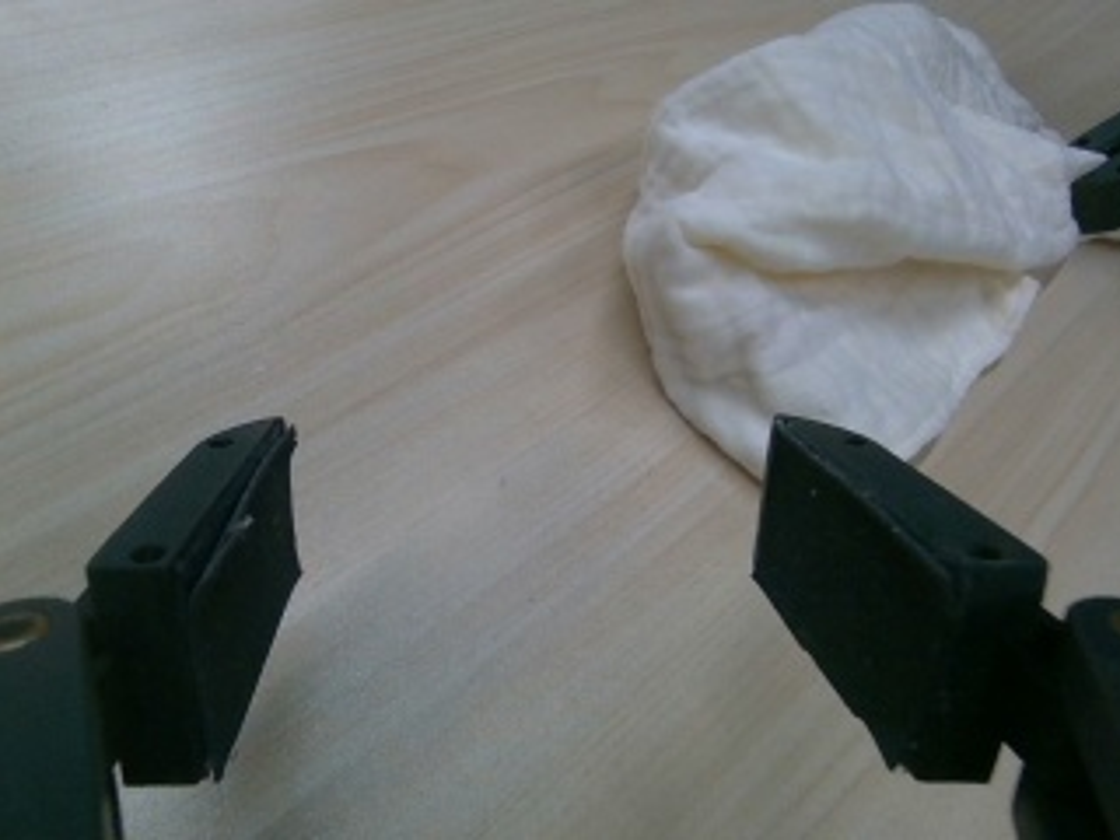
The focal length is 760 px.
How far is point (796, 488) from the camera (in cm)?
9.2
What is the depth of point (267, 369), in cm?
16.1
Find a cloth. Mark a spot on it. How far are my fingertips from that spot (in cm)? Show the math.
Where the fingertips would meet: at (520, 470), depth ≈ 11.4 cm
Cloth: at (848, 225), depth ≈ 17.2 cm
Forward = object depth − fingertip depth = 17.2 − 11.4 = 5.8 cm
Right of the fingertips ≈ 8.0 cm
Down from the fingertips ≈ -5.2 cm
Total distance = √(forward² + right² + down²) = √(5.8² + 8.0² + (-5.2)²) = 11.2 cm
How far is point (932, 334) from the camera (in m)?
0.192
